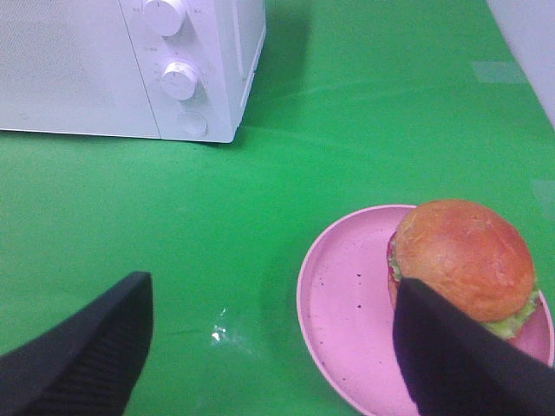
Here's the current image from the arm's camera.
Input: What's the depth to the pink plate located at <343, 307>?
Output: About 38.7 cm from the camera.
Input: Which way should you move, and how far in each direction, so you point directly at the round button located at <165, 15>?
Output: You'd go 9.6 cm left and 8.1 cm up.
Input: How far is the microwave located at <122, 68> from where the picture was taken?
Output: Its depth is about 47.0 cm.
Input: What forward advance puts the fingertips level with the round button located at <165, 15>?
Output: 33.3 cm from the fingertips.
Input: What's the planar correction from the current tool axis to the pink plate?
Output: Go 6.3 cm right and 16.1 cm down.
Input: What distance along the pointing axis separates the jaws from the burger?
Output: That'd be 17.0 cm.
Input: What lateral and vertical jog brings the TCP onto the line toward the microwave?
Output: Shift it 15.9 cm left and 2.9 cm up.
